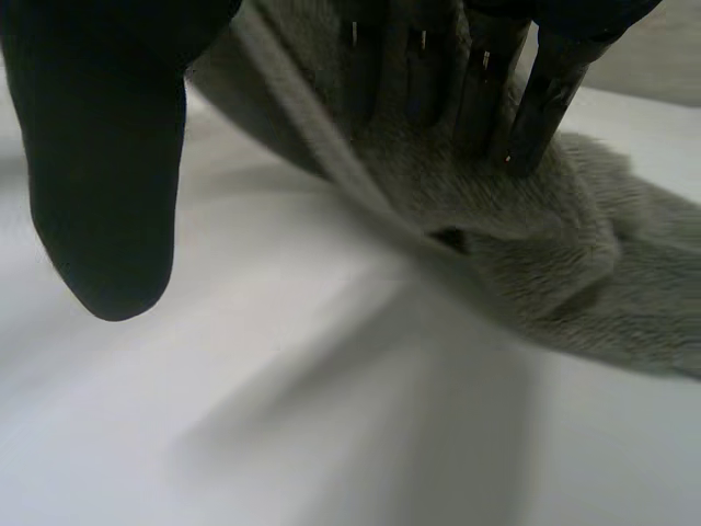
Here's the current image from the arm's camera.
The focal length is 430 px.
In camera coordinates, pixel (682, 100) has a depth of 0.57 m.
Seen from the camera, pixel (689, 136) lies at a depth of 0.49 m.
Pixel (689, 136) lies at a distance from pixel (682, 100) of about 0.12 m.
